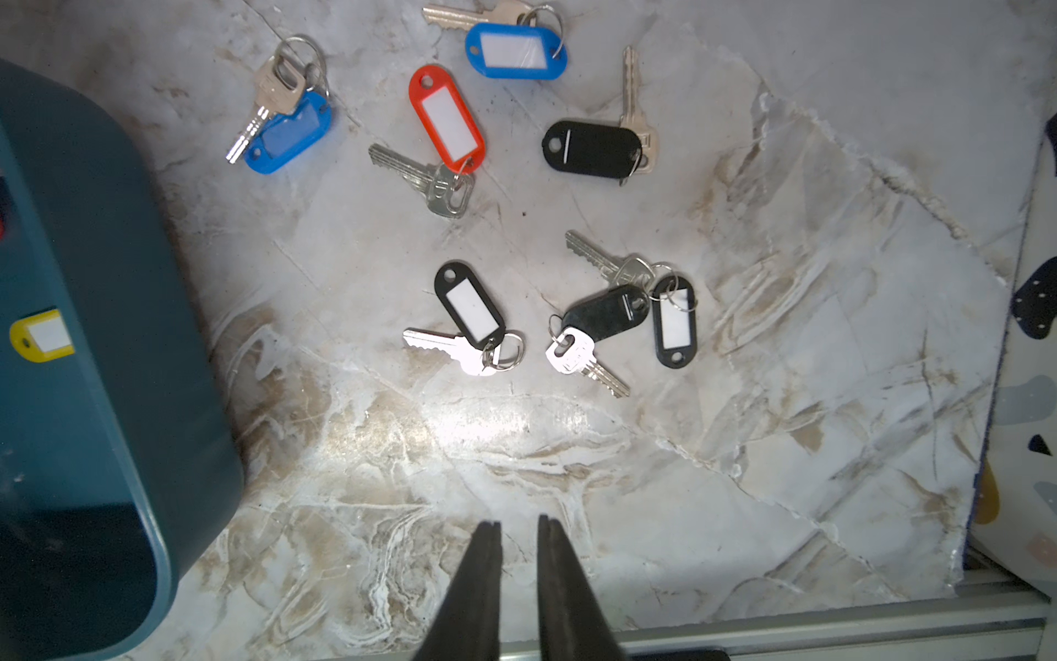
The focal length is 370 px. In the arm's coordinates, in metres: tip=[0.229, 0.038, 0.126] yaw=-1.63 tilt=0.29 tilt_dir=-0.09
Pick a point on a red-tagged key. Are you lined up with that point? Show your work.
Red-tagged key: at (435, 95)
Going straight down, the gripper lands at: (522, 387)
Gap right in the image ≈ -0.042 m
Gap up in the image ≈ 0.137 m
Image right, in the arm's axes = (cos(yaw), sin(yaw)) = (cos(-1.63), sin(-1.63)) = (-0.059, -0.998)
Image up, in the arm's axes = (-sin(yaw), cos(yaw)) = (0.998, -0.059)
Move = gap right · image right + gap up · image up = -0.042 · (-0.059, -0.998) + 0.137 · (0.998, -0.059) = (0.139, 0.034) m
New position = tip + move = (0.229, 0.038) + (0.139, 0.034) = (0.368, 0.072) m
Length of the move = √(0.139² + 0.034²) = 0.143 m
Lined up (within 0.02 m)? 0.143 ≥ 0.02, so no
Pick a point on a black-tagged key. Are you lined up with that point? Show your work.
Black-tagged key: at (585, 147)
Going straight down, the gripper lands at: (522, 387)
Gap right in the image ≈ 0.029 m
Gap up in the image ≈ 0.116 m
Image right, in the arm's axes = (cos(yaw), sin(yaw)) = (cos(-1.63), sin(-1.63)) = (-0.059, -0.998)
Image up, in the arm's axes = (-sin(yaw), cos(yaw)) = (0.998, -0.059)
Move = gap right · image right + gap up · image up = 0.029 · (-0.059, -0.998) + 0.116 · (0.998, -0.059) = (0.114, -0.036) m
New position = tip + move = (0.229, 0.038) + (0.114, -0.036) = (0.343, 0.002) m
Length of the move = √(0.114² + (-0.036)²) = 0.120 m
Lined up (within 0.02 m)? 0.120 ≥ 0.02, so no
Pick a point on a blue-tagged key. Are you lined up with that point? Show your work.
Blue-tagged key: at (295, 131)
Going straight down, the gripper lands at: (522, 387)
Gap right in the image ≈ -0.108 m
Gap up in the image ≈ 0.121 m
Image right, in the arm's axes = (cos(yaw), sin(yaw)) = (cos(-1.63), sin(-1.63)) = (-0.059, -0.998)
Image up, in the arm's axes = (-sin(yaw), cos(yaw)) = (0.998, -0.059)
Move = gap right · image right + gap up · image up = -0.108 · (-0.059, -0.998) + 0.121 · (0.998, -0.059) = (0.127, 0.101) m
New position = tip + move = (0.229, 0.038) + (0.127, 0.101) = (0.356, 0.139) m
Length of the move = √(0.127² + 0.101²) = 0.162 m
Lined up (within 0.02 m)? 0.162 ≥ 0.02, so no
